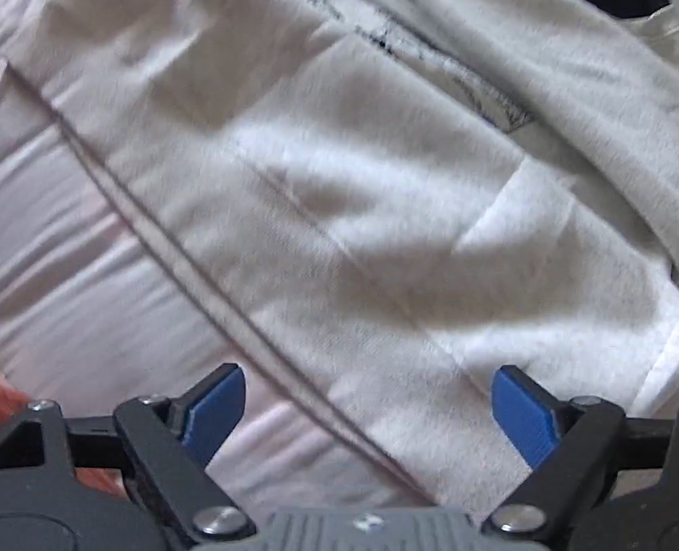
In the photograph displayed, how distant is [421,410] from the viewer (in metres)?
0.237

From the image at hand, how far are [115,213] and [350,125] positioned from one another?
145 mm

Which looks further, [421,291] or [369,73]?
[369,73]

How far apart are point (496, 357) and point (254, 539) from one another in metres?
0.199

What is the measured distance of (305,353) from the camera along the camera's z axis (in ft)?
0.803

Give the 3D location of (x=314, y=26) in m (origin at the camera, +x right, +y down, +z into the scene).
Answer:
(-0.017, -0.156, 0.293)

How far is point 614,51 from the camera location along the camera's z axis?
0.333 m

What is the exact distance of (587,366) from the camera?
0.700 ft

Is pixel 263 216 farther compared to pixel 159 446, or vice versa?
pixel 263 216

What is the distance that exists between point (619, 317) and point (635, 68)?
9.15 inches

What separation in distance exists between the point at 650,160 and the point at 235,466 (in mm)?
313

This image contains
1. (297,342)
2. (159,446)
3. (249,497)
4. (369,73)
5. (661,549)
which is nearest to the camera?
(661,549)

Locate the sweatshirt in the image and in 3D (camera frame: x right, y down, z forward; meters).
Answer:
(379, 149), at (0.022, -0.070, 0.277)

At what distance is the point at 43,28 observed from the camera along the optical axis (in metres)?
0.301

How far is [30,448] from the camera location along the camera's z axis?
0.254 feet

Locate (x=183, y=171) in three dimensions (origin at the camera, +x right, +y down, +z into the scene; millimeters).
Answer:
(-90, -59, 279)

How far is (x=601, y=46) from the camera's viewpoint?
1.100 feet

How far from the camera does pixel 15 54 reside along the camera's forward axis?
298 millimetres
